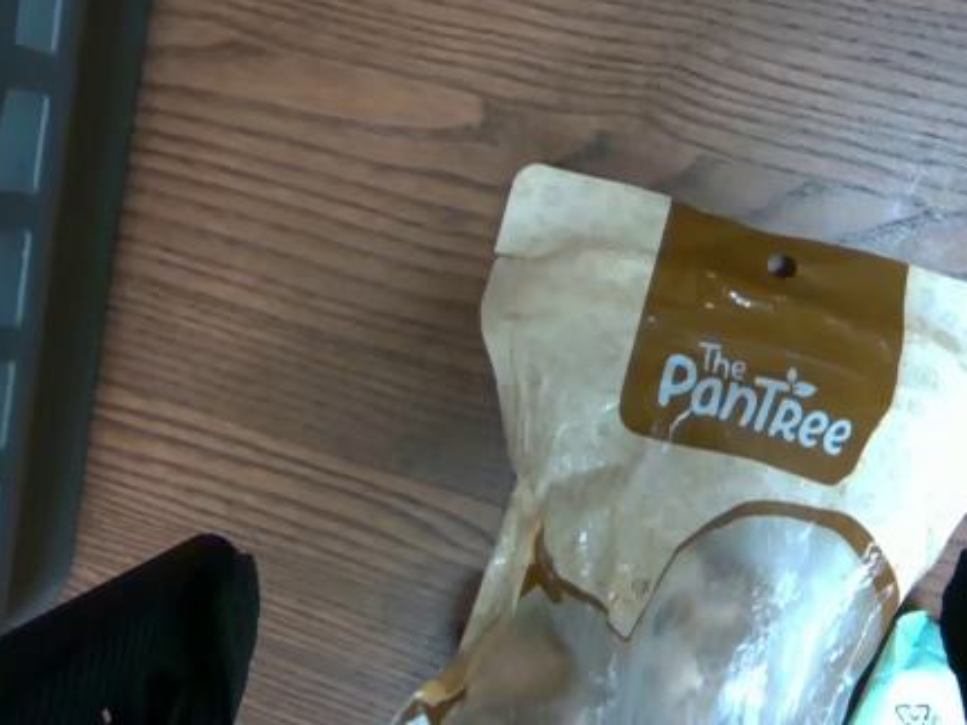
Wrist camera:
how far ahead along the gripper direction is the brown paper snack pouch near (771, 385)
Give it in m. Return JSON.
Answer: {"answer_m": 0.088}
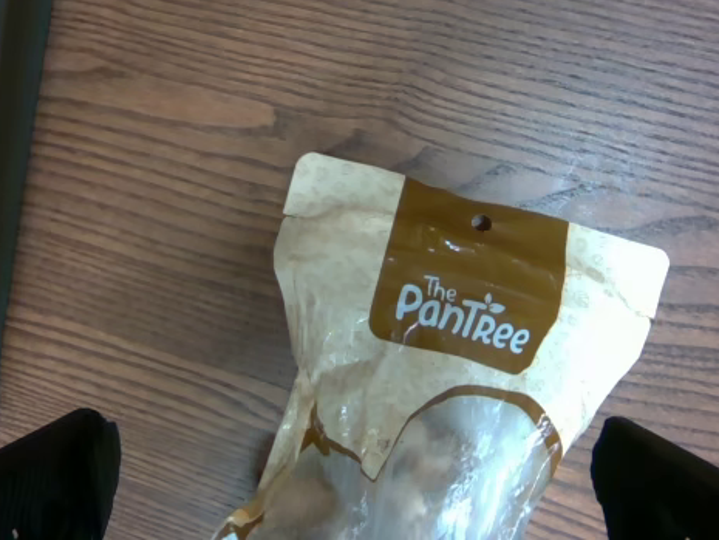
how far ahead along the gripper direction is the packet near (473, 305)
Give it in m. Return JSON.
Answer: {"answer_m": 0.088}
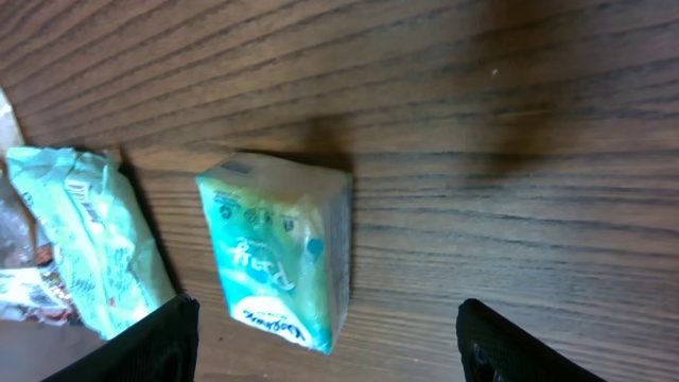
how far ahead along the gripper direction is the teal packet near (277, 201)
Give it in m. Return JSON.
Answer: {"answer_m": 0.026}
